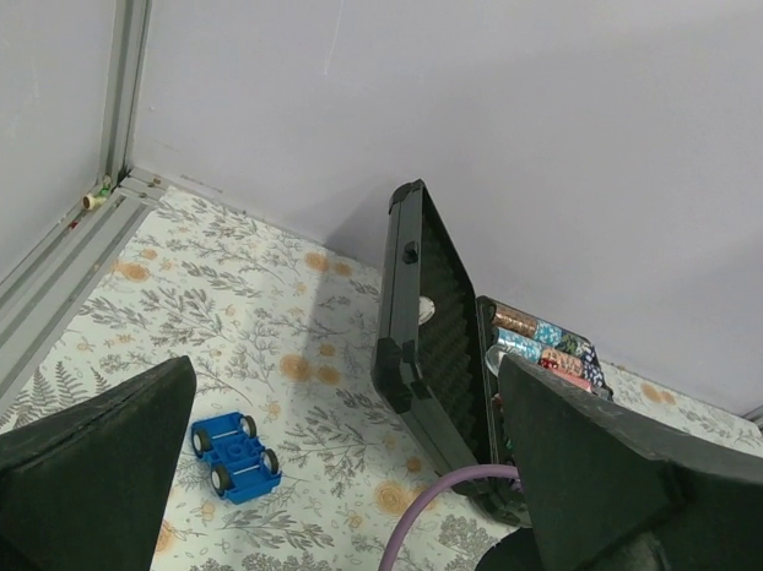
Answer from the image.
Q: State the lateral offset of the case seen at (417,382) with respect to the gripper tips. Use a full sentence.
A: Taken left-right from the claw, the case is located 59mm to the right.
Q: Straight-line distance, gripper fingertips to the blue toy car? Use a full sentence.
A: The distance from the fingertips to the blue toy car is 383mm.
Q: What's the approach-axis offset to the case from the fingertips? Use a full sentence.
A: Projected onto the approach axis, the distance from the fingertips to the case comes to 148mm.
